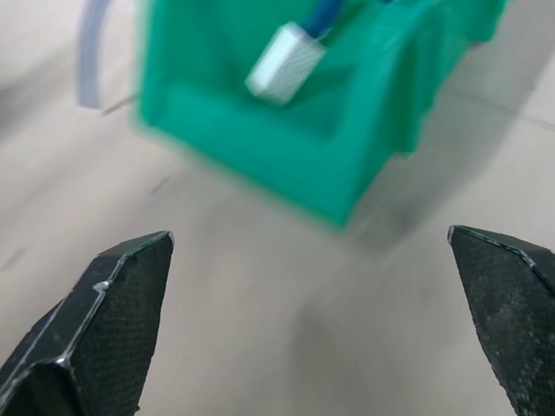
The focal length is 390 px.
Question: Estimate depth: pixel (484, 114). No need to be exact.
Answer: 18 cm

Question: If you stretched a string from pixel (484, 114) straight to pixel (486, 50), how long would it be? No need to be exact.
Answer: 5 cm

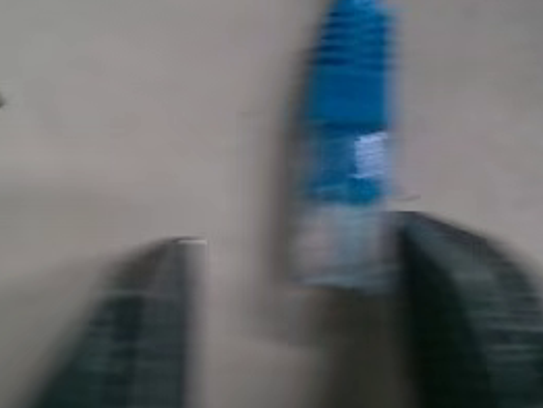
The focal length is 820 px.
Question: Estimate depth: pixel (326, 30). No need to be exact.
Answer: 12 cm

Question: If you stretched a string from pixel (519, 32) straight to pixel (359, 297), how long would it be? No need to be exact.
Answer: 5 cm

